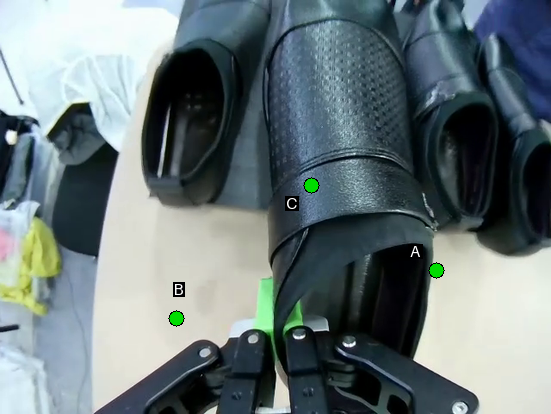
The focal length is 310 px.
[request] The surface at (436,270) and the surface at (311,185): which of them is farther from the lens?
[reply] The surface at (436,270).
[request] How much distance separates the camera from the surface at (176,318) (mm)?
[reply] Somewhere near 355 mm.
